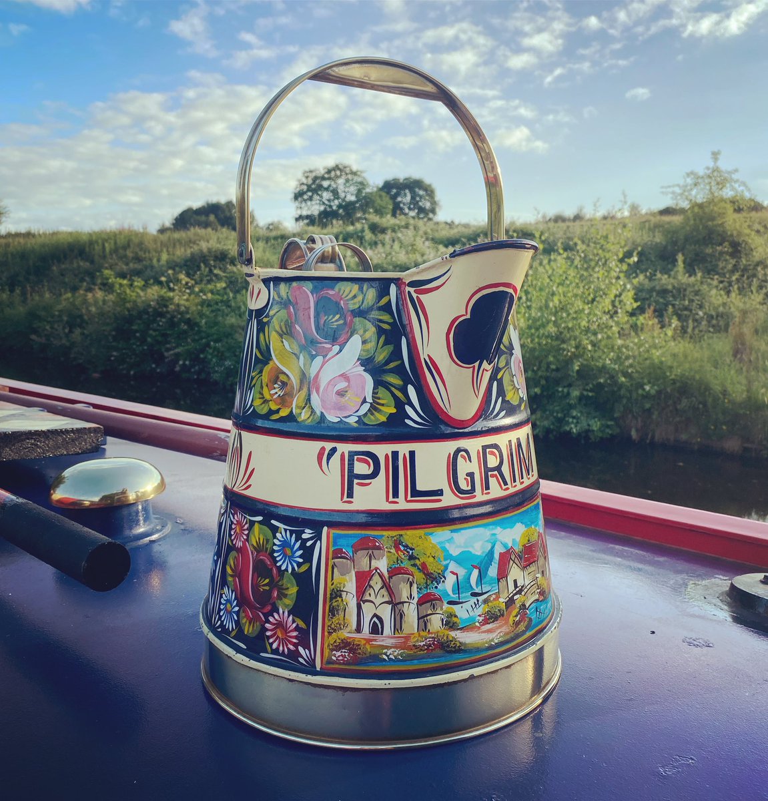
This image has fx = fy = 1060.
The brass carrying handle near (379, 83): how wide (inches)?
Maybe 6.6 in.
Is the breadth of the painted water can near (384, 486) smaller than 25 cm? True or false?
True
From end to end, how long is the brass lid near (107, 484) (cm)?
Looks like 11.2 cm.
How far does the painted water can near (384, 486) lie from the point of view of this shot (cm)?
Roughly 64.8 cm from the viewpoint.
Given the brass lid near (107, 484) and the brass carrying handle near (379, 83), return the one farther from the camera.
I think the brass lid.
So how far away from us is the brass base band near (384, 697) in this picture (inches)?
Maybe 25.6 in.
